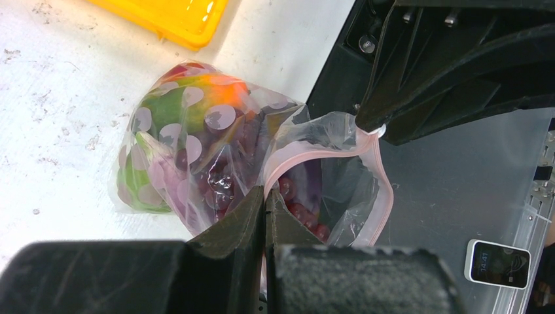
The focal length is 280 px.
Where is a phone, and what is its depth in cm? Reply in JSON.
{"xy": [498, 261], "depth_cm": 51.9}
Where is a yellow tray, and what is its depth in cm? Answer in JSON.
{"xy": [184, 19], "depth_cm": 38.8}
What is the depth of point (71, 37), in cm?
34.9
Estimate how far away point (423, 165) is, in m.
0.50
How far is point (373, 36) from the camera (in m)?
0.47
